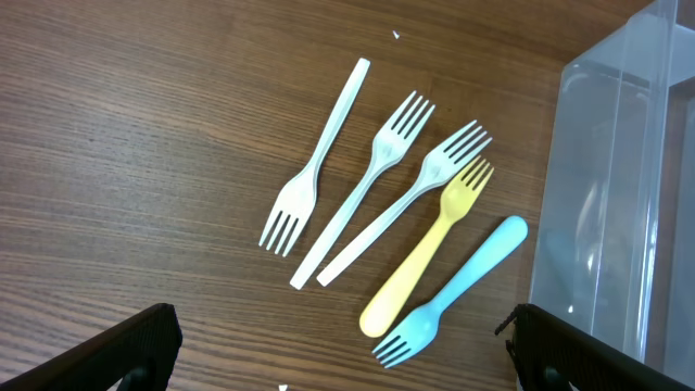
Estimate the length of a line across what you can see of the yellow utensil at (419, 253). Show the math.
Actual size ≈ 16.4 cm
Opposite edges: (366, 334), (483, 159)
Size in the image = sqrt((483 - 366)^2 + (334 - 159)^2) = 211 px
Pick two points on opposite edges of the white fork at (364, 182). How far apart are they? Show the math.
Actual size ≈ 17.7 cm
Opposite edges: (295, 287), (422, 97)
Size in the image = sqrt((422 - 295)^2 + (287 - 97)^2) = 229 px
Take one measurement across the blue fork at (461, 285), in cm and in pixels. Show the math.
Actual size ≈ 15.5 cm
Opposite edges: (383, 364), (525, 222)
Size in the image = sqrt((525 - 383)^2 + (364 - 222)^2) = 201 px
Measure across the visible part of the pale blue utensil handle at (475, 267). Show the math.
Actual size ≈ 10.0 cm
Opposite edges: (435, 309), (523, 220)
Size in the image = sqrt((523 - 435)^2 + (309 - 220)^2) = 125 px
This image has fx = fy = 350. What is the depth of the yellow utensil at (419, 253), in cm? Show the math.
Distance from the camera = focal length * actual size / size in the image = 350 * 16.4 / 211 = 27.2 cm
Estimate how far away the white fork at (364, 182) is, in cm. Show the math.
Distance from the camera = focal length * actual size / size in the image = 350 * 17.7 / 229 = 27.1 cm
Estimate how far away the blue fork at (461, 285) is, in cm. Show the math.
Distance from the camera = focal length * actual size / size in the image = 350 * 15.5 / 201 = 27.0 cm
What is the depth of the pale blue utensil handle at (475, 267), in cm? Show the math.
Distance from the camera = focal length * actual size / size in the image = 350 * 10.0 / 125 = 28.0 cm
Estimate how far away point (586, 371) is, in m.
0.07
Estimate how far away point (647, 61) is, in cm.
22.7
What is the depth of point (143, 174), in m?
0.24
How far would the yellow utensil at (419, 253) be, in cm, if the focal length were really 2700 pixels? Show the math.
Distance from the camera = focal length * actual size / size in the image = 2700 * 16.4 / 211 = 209.9 cm
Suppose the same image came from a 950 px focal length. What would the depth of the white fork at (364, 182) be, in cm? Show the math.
Distance from the camera = focal length * actual size / size in the image = 950 * 17.7 / 229 = 73.4 cm
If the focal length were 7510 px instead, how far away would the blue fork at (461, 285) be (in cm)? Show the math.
Distance from the camera = focal length * actual size / size in the image = 7510 * 15.5 / 201 = 579.1 cm
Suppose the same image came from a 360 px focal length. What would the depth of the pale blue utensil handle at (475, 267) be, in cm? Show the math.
Distance from the camera = focal length * actual size / size in the image = 360 * 10.0 / 125 = 28.8 cm
